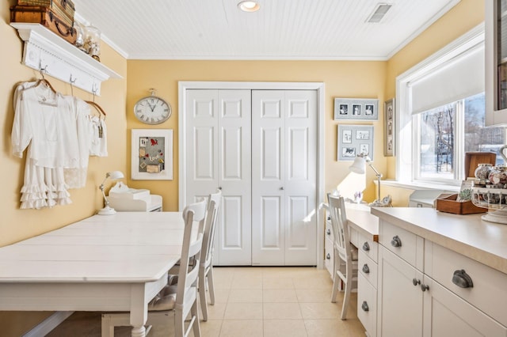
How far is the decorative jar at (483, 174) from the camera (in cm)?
137.4
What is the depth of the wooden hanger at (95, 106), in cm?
277.9
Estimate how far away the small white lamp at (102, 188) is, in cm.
272.4
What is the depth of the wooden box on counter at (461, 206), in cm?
153.1
